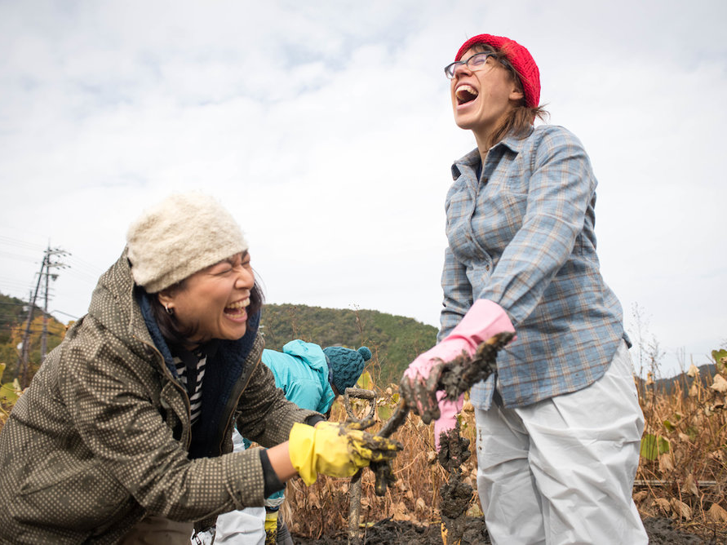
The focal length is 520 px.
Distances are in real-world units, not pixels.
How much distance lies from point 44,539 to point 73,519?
102 millimetres

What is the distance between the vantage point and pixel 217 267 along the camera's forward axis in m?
1.47

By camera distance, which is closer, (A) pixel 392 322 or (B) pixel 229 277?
(B) pixel 229 277

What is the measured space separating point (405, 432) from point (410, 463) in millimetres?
427

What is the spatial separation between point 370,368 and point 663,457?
2.50 metres

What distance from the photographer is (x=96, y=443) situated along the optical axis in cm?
130

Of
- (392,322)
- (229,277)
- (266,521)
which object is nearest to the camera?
(229,277)

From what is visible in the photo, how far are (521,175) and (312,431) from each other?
994 millimetres

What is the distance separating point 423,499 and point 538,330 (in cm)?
281

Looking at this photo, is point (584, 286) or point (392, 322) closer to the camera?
point (584, 286)

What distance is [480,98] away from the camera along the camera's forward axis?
184cm

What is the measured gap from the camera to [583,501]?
138cm

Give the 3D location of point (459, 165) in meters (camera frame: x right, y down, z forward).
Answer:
(0.36, -0.40, 1.95)

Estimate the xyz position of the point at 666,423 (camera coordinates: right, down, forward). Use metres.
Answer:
(2.17, 1.09, 3.72)

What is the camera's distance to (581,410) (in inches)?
56.7

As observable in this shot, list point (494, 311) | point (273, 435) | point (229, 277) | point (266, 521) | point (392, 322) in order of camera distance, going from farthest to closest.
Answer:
point (392, 322) → point (266, 521) → point (273, 435) → point (229, 277) → point (494, 311)

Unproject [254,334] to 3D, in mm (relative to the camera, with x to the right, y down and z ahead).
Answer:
(-350, 199, 1692)

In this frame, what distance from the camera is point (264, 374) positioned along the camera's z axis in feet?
6.01

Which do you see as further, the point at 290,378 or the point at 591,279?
the point at 290,378

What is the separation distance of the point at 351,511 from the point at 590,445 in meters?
1.47

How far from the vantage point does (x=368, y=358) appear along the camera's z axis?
390 centimetres

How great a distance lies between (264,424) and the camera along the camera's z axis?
1.82 metres

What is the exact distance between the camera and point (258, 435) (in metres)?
1.85
